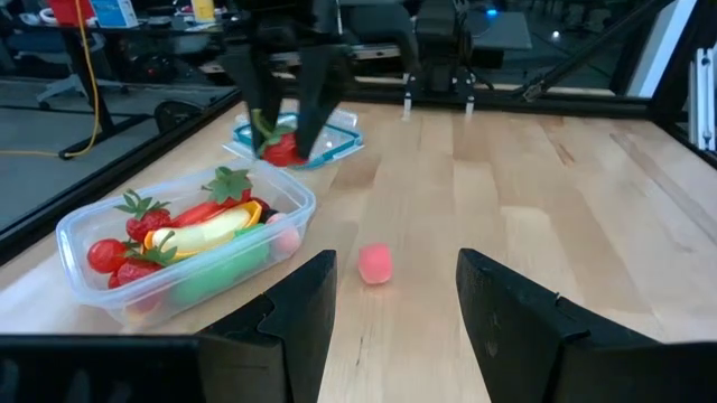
### If a sideways scanning beam hits the pink ball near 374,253 after the strawberry near 150,218, is it travelling toward the left or right?
right

### To make more packing room between the gripper and the tupperware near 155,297, which direction should the tupperware be pushed, as seen from the camera, right or left?
left

### Slicing the image top to bottom at a point between the small red fruit near 105,253 and the pink ball, would the small red fruit near 105,253 be in the left or right half?
left

### Would turning the camera to the right make the strawberry near 150,218 drift toward the edge of the frame?
yes

### Scanning the photo from top to bottom, which of the strawberry near 150,218 or the tupperware would you reach last?
the tupperware

